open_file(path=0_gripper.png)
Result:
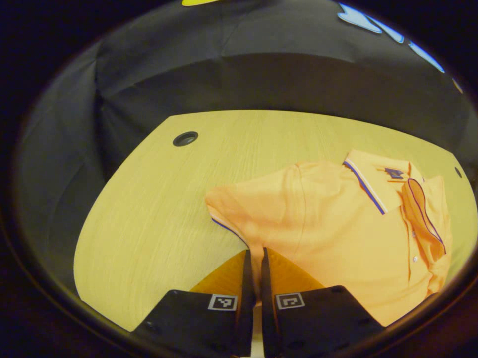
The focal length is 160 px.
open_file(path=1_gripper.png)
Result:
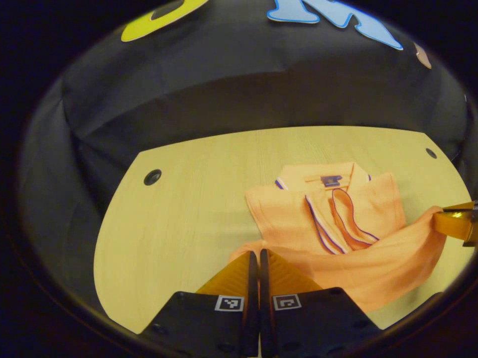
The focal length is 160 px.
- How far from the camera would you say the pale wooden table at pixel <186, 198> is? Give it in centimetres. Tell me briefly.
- Approximately 29.9 cm.
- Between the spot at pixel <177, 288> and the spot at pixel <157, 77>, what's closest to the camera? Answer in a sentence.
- The spot at pixel <177, 288> is closer.
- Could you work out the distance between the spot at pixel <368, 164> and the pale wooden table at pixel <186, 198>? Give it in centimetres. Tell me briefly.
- Roughly 40.4 cm in a straight line.
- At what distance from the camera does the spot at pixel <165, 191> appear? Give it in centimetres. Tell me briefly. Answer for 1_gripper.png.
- Maybe 32.6 cm.
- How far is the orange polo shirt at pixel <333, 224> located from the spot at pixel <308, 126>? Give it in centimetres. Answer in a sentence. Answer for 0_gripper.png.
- It's about 24.0 cm.
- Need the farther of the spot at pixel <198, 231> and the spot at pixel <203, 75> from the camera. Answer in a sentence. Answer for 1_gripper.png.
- The spot at pixel <203, 75> lies farther out.
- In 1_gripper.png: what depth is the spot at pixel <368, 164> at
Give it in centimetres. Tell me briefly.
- Roughly 27.2 cm from the viewpoint.
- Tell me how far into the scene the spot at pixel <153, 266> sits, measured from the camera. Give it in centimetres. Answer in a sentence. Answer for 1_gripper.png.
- The camera is 20.3 cm from the spot at pixel <153, 266>.
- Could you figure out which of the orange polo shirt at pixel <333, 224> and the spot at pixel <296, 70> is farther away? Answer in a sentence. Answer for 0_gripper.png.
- It would be the spot at pixel <296, 70>.
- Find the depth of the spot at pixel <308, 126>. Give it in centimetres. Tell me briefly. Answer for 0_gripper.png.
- Close to 29.6 cm.
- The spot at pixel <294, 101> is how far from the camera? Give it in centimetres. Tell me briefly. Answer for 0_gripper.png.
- Looks like 33.7 cm.
